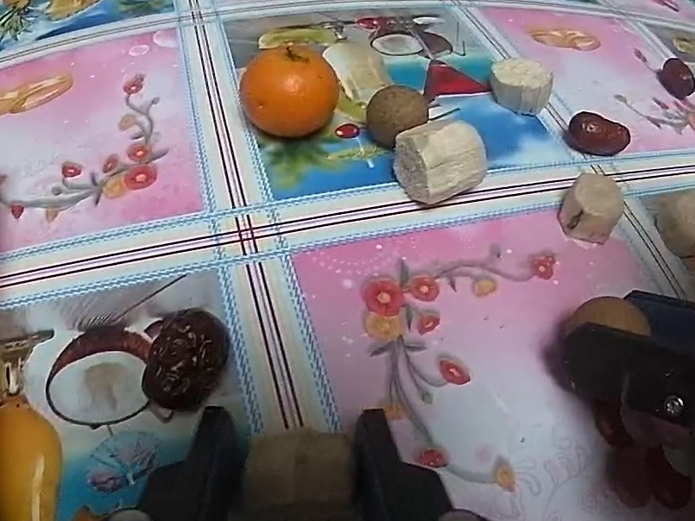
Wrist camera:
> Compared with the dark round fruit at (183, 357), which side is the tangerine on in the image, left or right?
Right.
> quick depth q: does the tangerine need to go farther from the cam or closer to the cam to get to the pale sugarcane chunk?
Closer.
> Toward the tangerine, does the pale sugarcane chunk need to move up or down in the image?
Up.
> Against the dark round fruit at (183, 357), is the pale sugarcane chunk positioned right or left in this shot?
Right.
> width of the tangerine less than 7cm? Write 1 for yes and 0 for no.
1
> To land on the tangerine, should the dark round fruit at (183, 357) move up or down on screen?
Up.
